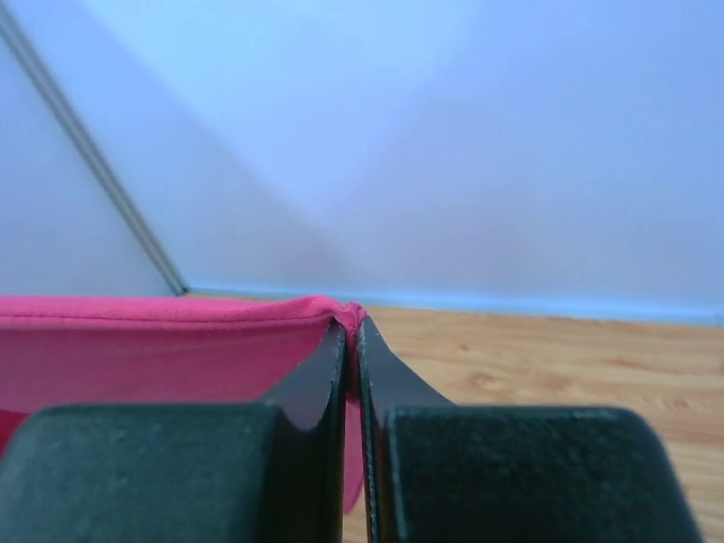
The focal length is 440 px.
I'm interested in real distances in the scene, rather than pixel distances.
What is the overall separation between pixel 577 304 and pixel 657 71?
391 millimetres

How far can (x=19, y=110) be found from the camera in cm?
79.4

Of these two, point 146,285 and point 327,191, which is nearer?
point 327,191

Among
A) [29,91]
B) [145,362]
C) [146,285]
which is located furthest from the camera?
[146,285]

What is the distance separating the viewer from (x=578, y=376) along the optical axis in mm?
673

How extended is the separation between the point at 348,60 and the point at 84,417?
66.7cm

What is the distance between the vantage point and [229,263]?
1.015 m

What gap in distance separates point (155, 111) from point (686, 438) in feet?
3.207

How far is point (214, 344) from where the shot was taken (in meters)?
0.180

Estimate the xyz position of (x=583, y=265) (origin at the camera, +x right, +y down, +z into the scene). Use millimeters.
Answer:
(372, -7, 716)

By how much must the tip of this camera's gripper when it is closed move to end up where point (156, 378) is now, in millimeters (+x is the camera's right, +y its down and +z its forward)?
(-89, 29, 48)

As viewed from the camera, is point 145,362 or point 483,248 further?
point 483,248

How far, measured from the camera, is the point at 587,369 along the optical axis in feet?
2.227

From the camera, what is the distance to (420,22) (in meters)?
0.560

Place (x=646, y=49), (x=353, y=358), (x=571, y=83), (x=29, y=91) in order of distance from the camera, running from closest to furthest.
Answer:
(x=353, y=358) → (x=646, y=49) → (x=571, y=83) → (x=29, y=91)

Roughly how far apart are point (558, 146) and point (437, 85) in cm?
18.9

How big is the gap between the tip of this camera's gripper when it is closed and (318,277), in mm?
799

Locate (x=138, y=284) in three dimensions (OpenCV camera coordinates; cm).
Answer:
(-51.9, 3.6, 103.5)

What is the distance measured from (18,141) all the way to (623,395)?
1.105 m

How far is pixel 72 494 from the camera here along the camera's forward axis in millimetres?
30

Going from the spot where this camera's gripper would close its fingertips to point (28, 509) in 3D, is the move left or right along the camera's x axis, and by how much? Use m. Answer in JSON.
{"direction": "left", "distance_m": 0.021}

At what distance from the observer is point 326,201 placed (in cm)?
80.4

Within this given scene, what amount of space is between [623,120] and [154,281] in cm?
101.5

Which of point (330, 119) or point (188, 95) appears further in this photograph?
point (188, 95)

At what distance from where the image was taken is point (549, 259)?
0.730 meters

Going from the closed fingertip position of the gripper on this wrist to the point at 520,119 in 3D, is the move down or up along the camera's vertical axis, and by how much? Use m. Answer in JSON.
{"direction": "up", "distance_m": 0.227}

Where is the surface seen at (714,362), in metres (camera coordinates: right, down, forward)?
(0.525, 0.137, 0.635)
